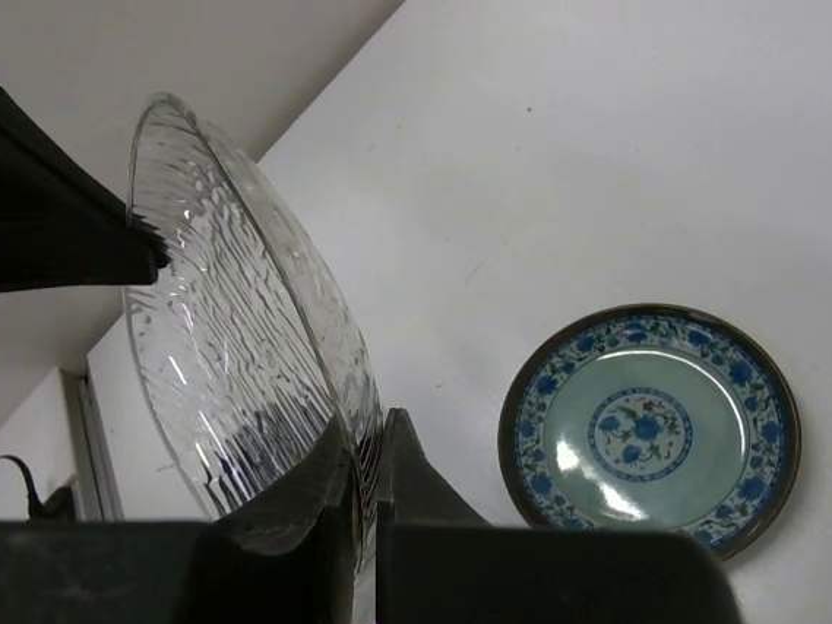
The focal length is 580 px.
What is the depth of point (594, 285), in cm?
37.0
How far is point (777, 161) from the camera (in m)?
0.339
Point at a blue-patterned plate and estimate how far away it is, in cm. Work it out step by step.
Pixel: (651, 417)
Edge pixels: (506, 398), (798, 448)
Size in pixels = sqrt((798 - 506)^2 + (448 - 398)^2) = 296 px
Actual size: about 14.9 cm
Depth = focal length * actual size / size in pixels = 580 * 14.9 / 296 = 29.2 cm
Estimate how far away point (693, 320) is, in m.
0.313
